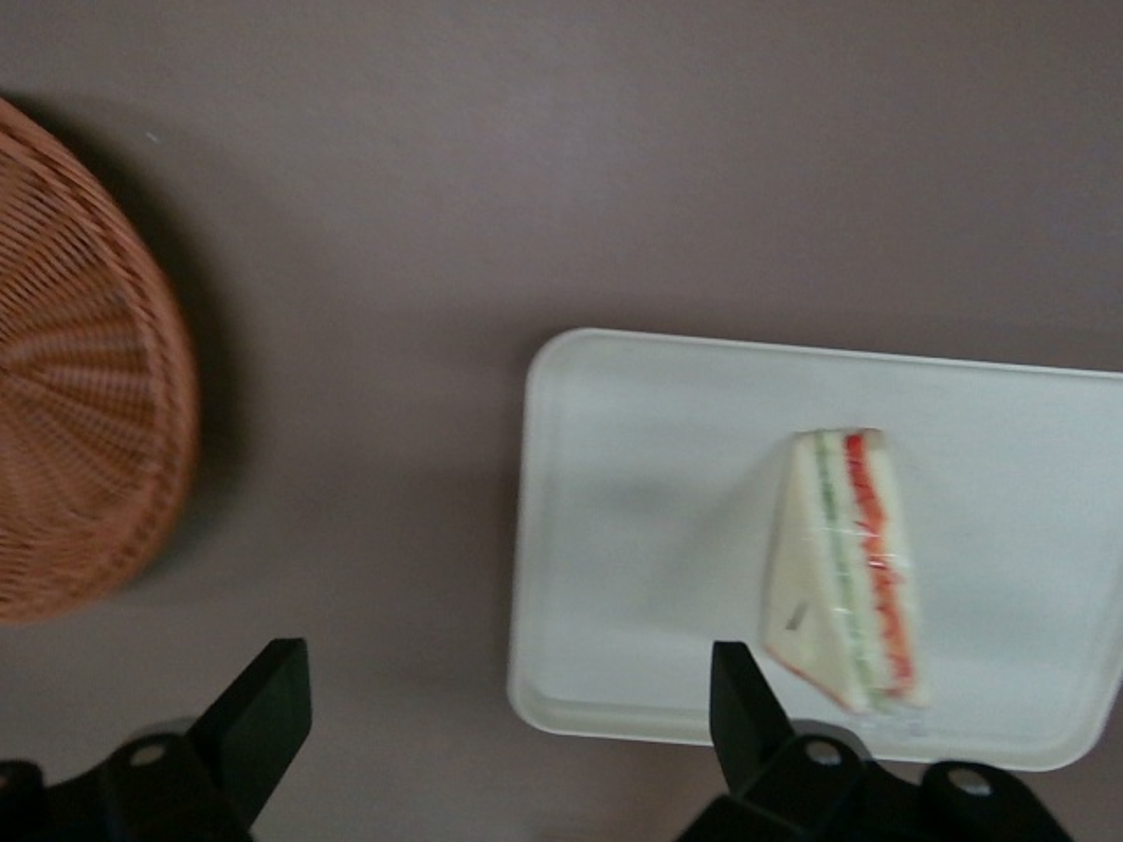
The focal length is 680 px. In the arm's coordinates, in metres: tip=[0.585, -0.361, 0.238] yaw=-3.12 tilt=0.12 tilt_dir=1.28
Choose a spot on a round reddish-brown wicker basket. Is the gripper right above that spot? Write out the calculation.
Round reddish-brown wicker basket: at (99, 399)
Where the gripper would land: (556, 410)
Error right in the picture ~ -0.257 m
Error up in the picture ~ 0.011 m
Picture right, in the arm's axes = (cos(yaw), sin(yaw)) = (cos(-3.12), sin(-3.12)) = (-1.000, -0.022)
Picture up, in the arm's axes = (-sin(yaw), cos(yaw)) = (0.022, -1.000)
Move = error right * picture right + error up * picture up = -0.257 * (-1.000, -0.022) + 0.011 * (0.022, -1.000) = (0.257, -0.005) m
New position = tip + move = (0.585, -0.361) + (0.257, -0.005) = (0.842, -0.366) m
Length of the move = sqrt(0.257**2 + (-0.005)**2) = 0.257 m
Lined up (within 0.02 m)? 0.257 >= 0.02, so no
